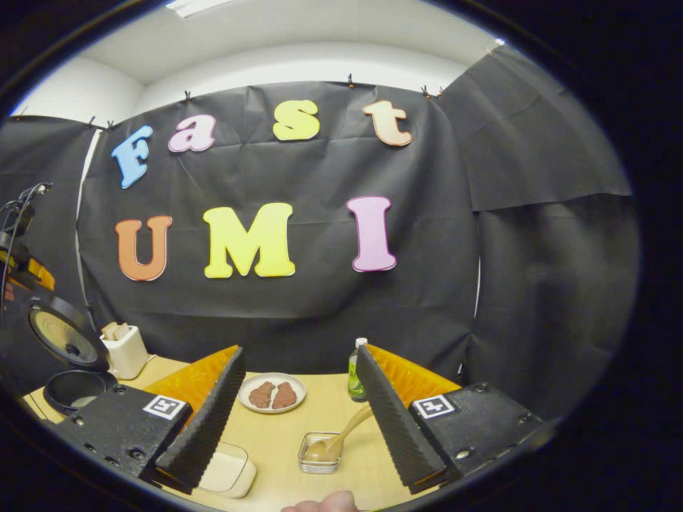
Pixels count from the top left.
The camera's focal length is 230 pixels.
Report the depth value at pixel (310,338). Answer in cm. 78.7
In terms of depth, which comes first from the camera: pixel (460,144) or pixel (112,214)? pixel (112,214)
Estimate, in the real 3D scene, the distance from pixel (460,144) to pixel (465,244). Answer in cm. 53.8
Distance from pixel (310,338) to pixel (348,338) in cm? 14.3
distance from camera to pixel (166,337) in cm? 68.9
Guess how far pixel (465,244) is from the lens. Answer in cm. 84.1
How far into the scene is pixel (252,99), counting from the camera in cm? 75.1
